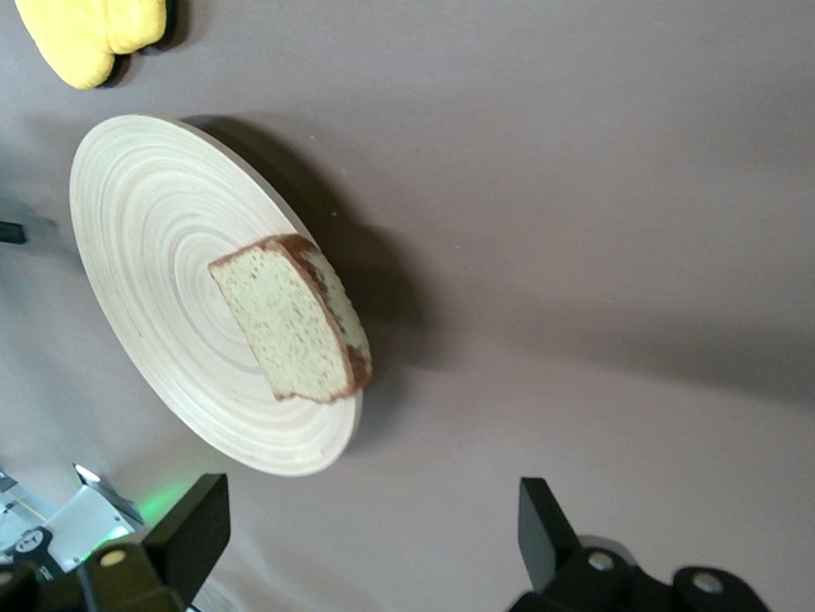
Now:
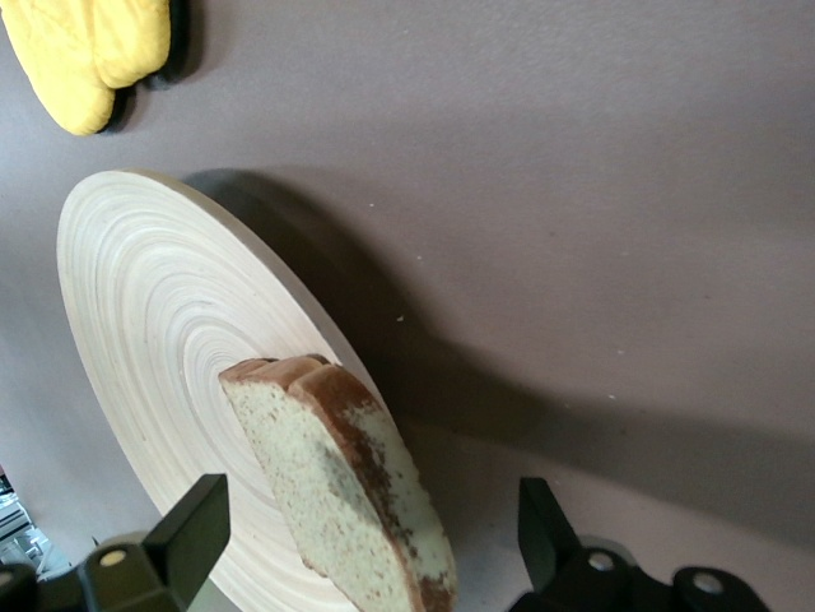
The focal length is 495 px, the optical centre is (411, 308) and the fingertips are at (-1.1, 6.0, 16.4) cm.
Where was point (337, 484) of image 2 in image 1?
[297, 302]
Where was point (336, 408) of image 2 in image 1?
[295, 251]
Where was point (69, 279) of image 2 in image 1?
[78, 206]
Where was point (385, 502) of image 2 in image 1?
[325, 301]
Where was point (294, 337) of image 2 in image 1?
[264, 227]
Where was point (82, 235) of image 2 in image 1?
[92, 168]
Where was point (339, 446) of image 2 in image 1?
[298, 272]
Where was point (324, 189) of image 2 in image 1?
[279, 127]
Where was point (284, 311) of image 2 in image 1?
[257, 208]
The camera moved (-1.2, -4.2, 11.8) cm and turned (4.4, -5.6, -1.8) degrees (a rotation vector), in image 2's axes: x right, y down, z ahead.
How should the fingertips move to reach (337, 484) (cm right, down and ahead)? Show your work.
In image 1: (297, 302)
Lens distortion: small
Corrected for the turn = (297, 302) rotated by (-4.4, 5.6, 1.8) degrees = (346, 337)
Disparity in y = 337 - 484 = -147 px
Pixels from centre = 337 - 308 = 29 px
Depth = (focal length × move down - pixels from centre × move ahead) / disparity = (495 × (-4.2) - 29 × 11.8) / (-147) = (-2079 - 342.2) / (-147) = -2421.2 / (-147) = 16.5 cm
Right of the camera = (x - centre x) × depth / focal length = (337 - 411) × 16.5 / 495 = -2.5 cm
Down from the camera = (y - centre y) × depth / focal length = (484 - 308) × 16.5 / 495 = 5.9 cm
Offset = (right, down, depth) - fingertips = (-2.5, 5.9, 16.5) - (-1.1, 6.0, 16.4) = (-1.4, -0.1, 0.1) cm
Between the fingers? yes
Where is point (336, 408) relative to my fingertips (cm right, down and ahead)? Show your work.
In image 1: (295, 251)
Lens distortion: small
Corrected for the turn = (295, 251) rotated by (-4.4, 5.6, 1.8) degrees = (347, 287)
Disparity in y = 287 - 408 = -121 px
Pixels from centre = 287 - 308 = -21 px
Depth = (focal length × move down - pixels from centre × move ahead) / disparity = (495 × (-4.2) - (-21) × 11.8) / (-121) = (-2079 - (-247.8)) / (-121) = -1831.2 / (-121) = 15.1 cm
Right of the camera = (x - centre x) × depth / focal length = (336 - 411) × 15.1 / 495 = -2.3 cm
Down from the camera = (y - centre y) × depth / focal length = (408 - 308) × 15.1 / 495 = 3.1 cm
Offset = (right, down, depth) - fingertips = (-2.3, 3.1, 15.1) - (-1.1, 6.0, 16.4) = (-1.2, -2.9, -1.3) cm
Between the fingers? no
